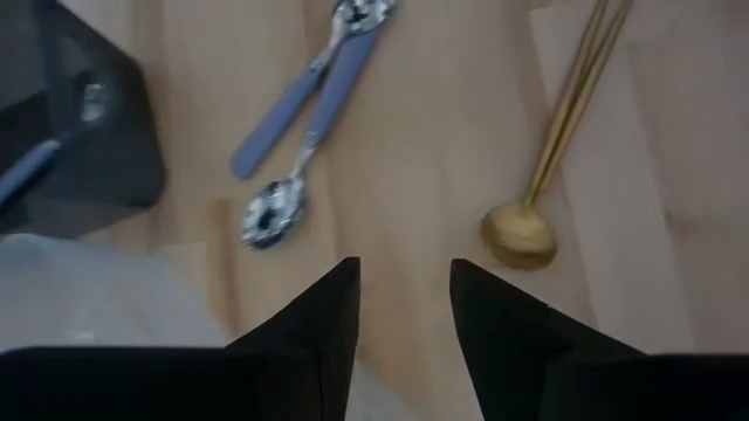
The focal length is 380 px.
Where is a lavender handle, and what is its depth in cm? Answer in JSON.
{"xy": [357, 47], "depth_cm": 24.5}
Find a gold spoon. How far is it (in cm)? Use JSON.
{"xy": [519, 234], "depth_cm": 19.8}
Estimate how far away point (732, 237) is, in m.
0.197
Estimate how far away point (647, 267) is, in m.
0.203
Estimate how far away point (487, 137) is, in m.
0.227
